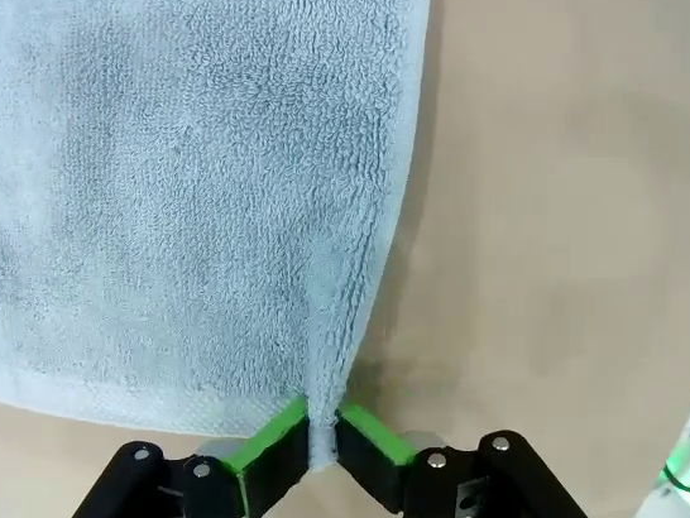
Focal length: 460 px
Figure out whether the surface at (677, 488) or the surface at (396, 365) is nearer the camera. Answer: The surface at (396, 365).
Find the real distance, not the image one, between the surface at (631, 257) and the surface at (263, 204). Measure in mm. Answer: 120 millimeters.
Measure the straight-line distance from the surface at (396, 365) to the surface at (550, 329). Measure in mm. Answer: 53 millimeters.
